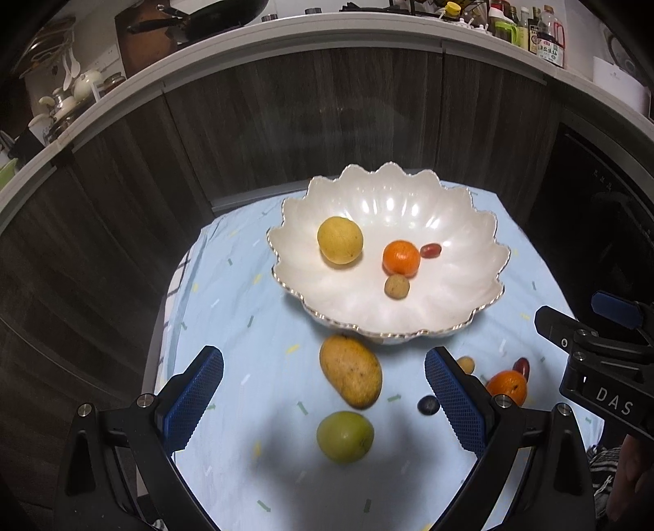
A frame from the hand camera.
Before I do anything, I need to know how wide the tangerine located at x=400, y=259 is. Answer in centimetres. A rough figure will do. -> 4 centimeters.
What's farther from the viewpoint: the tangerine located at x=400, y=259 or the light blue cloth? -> The tangerine.
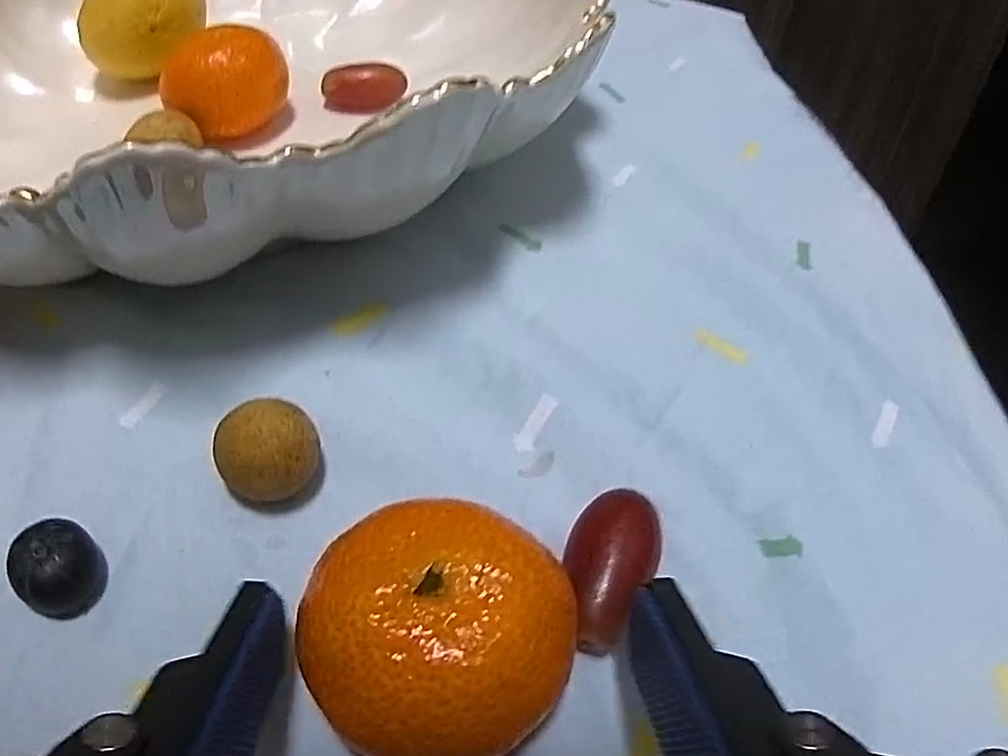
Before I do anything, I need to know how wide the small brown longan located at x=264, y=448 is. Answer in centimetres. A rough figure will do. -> 2 centimeters.
